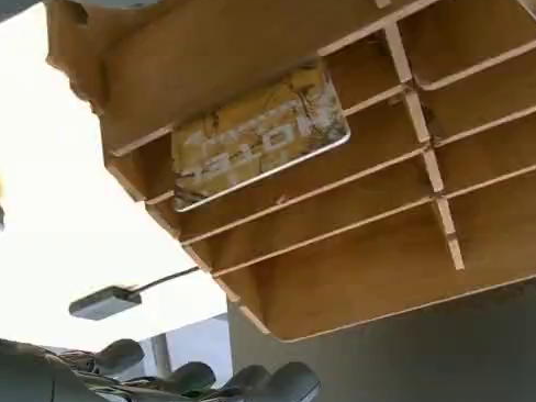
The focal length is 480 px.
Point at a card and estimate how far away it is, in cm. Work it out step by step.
Location: (261, 134)
Edge pixels: (173, 168), (337, 98)
Size in the image = √((337 - 173)² + (168 - 98)²) = 178 px
True size ≈ 5.4 cm
Distance = focal length · true size / size in the image = 480 · 5.4 / 178 = 14.6 cm
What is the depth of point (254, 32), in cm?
15.8
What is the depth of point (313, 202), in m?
0.210
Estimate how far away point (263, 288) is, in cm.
26.3
